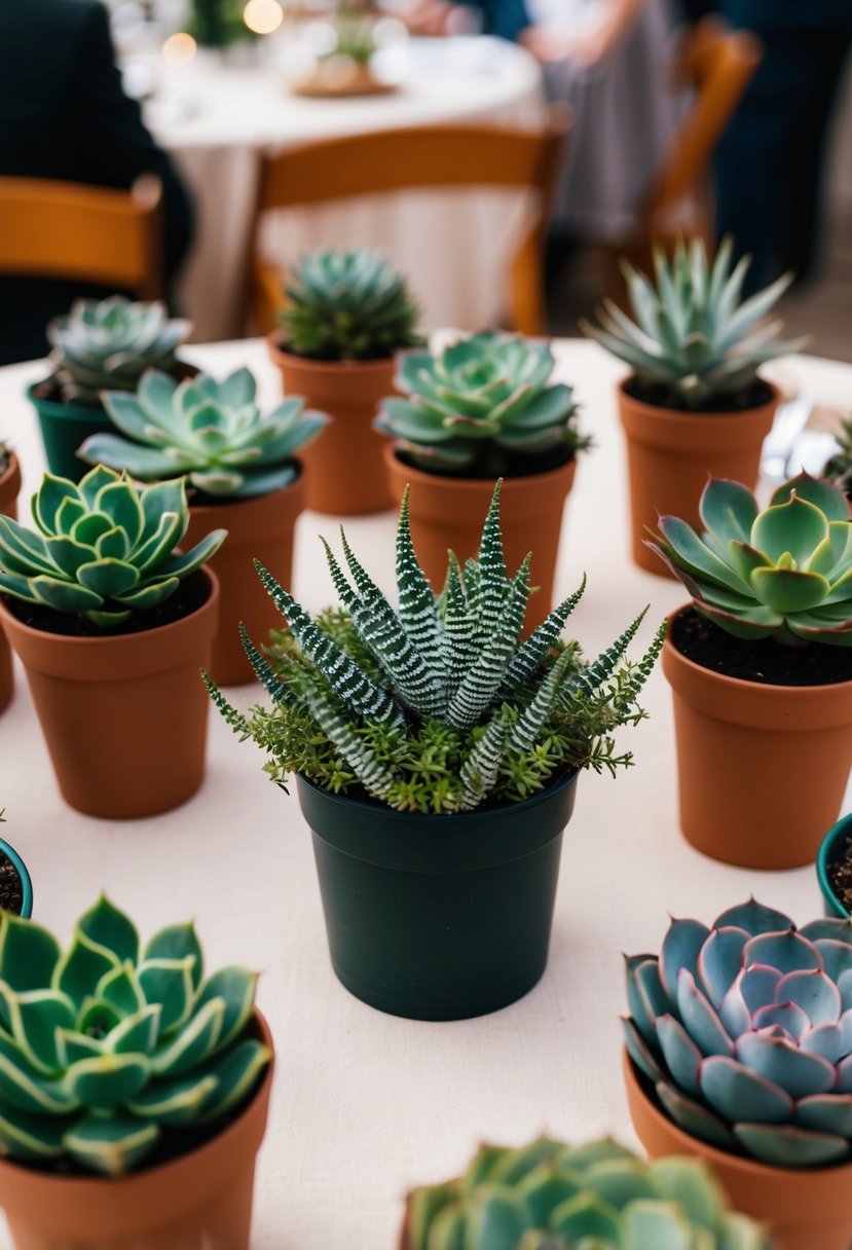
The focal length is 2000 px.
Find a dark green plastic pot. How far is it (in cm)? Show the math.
Location: (439, 901)
Edges: (322, 892), (551, 903)
Span in the image = √((551 - 322)² + (903 - 892)²) = 229 px
Real span ≈ 7.6 cm
Depth = focal length · real span / span in the image = 2000 · 7.6 / 229 = 66.4 cm
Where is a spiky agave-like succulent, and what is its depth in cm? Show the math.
Location: (436, 685)
Edges: (208, 682), (638, 689)
Span in the image = √((638 - 208)² + (689 - 682)²) = 430 px
Real span ≈ 14.1 cm
Depth = focal length · real span / span in the image = 2000 · 14.1 / 430 = 65.6 cm
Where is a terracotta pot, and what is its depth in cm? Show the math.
Location: (242, 575)
Edges: (226, 685), (261, 495)
Span in the image = √((261 - 226)² + (685 - 495)²) = 193 px
Real span ≈ 8.1 cm
Depth = focal length · real span / span in the image = 2000 · 8.1 / 193 = 83.9 cm
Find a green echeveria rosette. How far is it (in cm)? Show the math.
Location: (205, 434)
Edges: (87, 439), (315, 436)
Span in the image = √((315 - 87)² + (439 - 436)²) = 228 px
Real span ≈ 9.6 cm
Depth = focal length · real span / span in the image = 2000 · 9.6 / 228 = 84.2 cm
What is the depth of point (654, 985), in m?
0.585
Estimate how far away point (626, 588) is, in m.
0.929
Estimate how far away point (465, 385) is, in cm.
85.5
